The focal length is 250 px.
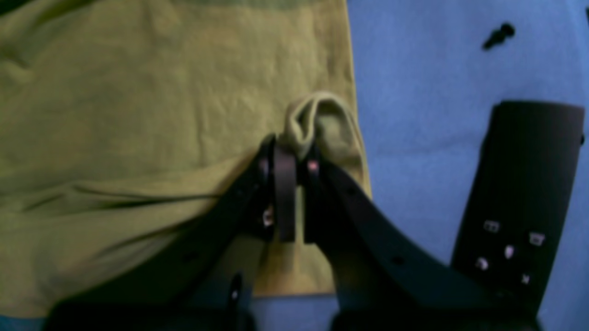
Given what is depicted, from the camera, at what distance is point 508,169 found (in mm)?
136

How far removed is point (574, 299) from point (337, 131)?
179 mm

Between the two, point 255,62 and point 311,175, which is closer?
point 311,175

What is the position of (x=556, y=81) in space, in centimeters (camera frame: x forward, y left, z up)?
(14.7, -15.5, 5.0)

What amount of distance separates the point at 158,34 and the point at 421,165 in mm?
164

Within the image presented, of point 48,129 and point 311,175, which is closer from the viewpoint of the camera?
point 311,175

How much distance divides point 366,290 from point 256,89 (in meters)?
0.113

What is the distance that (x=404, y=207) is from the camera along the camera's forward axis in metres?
0.143

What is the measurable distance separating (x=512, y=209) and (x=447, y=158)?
4.1 cm

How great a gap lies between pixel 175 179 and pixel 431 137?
145mm

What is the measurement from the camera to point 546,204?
0.414ft

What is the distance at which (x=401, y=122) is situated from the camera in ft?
0.470

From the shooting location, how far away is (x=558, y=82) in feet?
0.482

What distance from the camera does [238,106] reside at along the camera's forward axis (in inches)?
5.50

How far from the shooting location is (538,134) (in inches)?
5.18

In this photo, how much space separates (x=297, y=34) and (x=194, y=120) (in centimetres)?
7.4

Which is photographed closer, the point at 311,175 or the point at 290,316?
the point at 311,175

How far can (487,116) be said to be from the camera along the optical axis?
14.5 centimetres

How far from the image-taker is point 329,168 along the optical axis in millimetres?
95

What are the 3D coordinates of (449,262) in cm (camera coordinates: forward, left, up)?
(14.4, -8.9, -5.5)

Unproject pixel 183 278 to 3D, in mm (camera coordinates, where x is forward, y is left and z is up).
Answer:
(51, 23, -23)
